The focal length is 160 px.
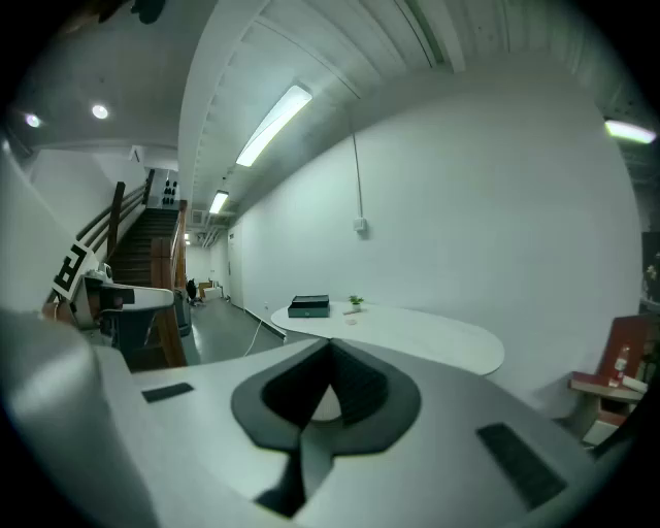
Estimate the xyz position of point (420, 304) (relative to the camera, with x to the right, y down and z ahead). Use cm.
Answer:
(54.6, 25.6, 83.5)

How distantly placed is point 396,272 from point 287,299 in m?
1.35

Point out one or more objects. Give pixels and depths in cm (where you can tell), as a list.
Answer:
- plant (356, 301): 93.5 cm
- box (308, 306)

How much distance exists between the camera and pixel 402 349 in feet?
1.55

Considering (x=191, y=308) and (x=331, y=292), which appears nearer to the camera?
(x=331, y=292)

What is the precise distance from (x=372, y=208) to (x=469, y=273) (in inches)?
28.81

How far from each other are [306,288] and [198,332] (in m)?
2.10

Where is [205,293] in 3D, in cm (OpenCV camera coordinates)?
(-428.6, 109.3, 451.8)

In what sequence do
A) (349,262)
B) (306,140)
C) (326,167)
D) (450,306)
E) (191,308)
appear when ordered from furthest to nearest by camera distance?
1. (191,308)
2. (306,140)
3. (326,167)
4. (349,262)
5. (450,306)

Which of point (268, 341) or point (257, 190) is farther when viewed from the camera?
point (257, 190)

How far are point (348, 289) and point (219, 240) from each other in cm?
568.2

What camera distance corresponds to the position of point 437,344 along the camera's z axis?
1.489 feet

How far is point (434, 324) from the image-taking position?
24.44 inches

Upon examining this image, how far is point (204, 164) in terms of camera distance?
1.74 metres

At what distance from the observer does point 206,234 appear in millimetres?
4616

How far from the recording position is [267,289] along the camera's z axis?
2208mm

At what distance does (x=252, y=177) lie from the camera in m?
2.42

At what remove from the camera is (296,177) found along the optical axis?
5.543ft
